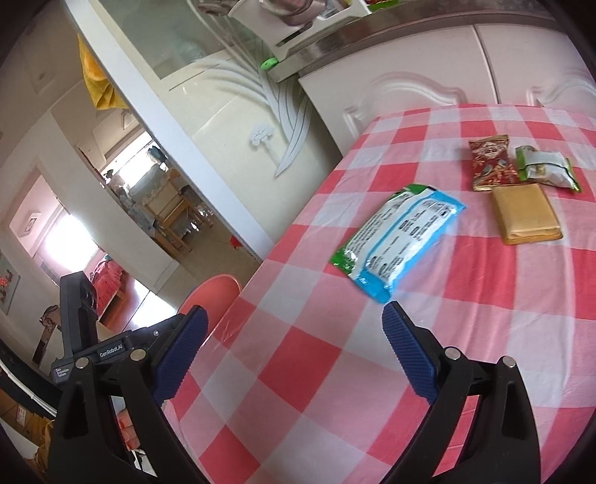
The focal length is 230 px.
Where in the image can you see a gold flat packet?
(526,214)

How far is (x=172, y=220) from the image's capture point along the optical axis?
2.054 metres

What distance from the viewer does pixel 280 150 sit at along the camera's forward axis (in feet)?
1.762

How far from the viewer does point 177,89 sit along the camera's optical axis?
347 millimetres

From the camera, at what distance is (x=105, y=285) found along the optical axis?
268.8cm

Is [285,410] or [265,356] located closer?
[285,410]

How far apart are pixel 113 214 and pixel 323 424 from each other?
2.327m

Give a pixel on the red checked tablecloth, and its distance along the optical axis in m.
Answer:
[465,305], 0.114 m

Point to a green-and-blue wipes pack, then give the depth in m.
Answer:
(398, 238), 0.162 m

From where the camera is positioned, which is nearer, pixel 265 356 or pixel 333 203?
pixel 265 356

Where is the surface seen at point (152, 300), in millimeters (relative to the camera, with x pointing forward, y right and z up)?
(1994, -1478, -597)

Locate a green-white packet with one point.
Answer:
(546, 169)

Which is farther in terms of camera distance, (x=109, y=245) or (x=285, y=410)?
(x=109, y=245)

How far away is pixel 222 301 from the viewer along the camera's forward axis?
496 mm

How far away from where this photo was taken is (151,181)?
5.742ft

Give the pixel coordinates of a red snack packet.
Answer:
(490, 164)

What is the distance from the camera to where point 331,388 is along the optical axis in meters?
0.131

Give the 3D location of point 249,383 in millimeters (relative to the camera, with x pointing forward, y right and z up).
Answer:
(168, -40, -121)

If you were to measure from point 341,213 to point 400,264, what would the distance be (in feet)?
0.377

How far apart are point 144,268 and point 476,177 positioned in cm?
249.2

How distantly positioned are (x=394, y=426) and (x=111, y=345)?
213 mm

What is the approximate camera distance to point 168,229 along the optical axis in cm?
204.4
